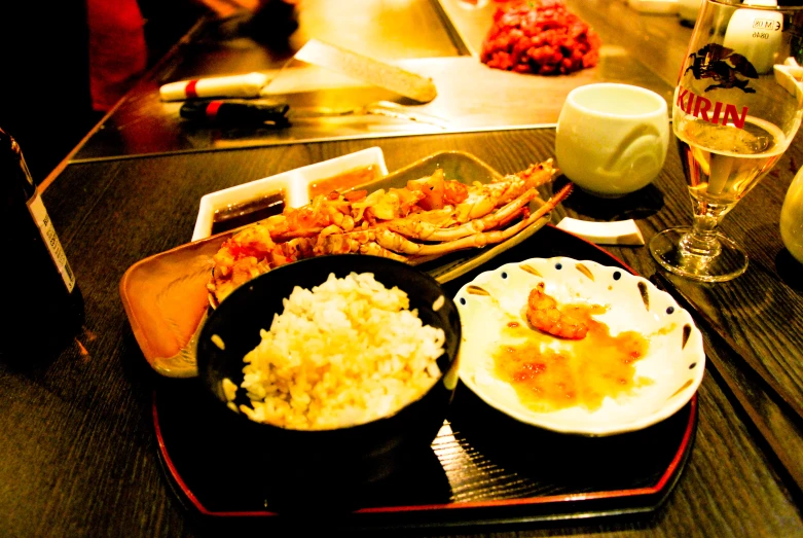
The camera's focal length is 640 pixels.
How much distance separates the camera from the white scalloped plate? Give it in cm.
About 39.2 centimeters.
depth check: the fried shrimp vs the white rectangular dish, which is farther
The white rectangular dish.
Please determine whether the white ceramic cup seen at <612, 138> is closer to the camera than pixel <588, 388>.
Nope.
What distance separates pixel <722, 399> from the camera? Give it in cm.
About 35.9 centimeters.
